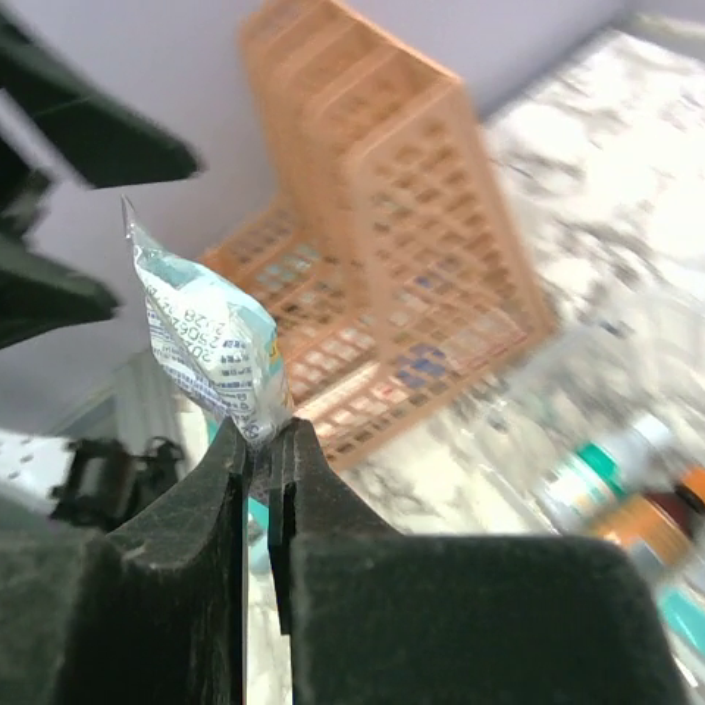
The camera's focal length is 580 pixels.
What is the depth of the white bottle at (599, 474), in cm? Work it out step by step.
Physical size ≈ 10.3 cm
Edges: (547, 513), (666, 424)
Apparent size = sqrt((666 - 547)^2 + (513 - 424)^2) = 149 px
Depth = focal length * physical size / apparent size = 580 * 10.3 / 149 = 40.1 cm
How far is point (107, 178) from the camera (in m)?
0.245
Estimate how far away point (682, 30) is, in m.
0.636
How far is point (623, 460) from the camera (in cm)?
39.3
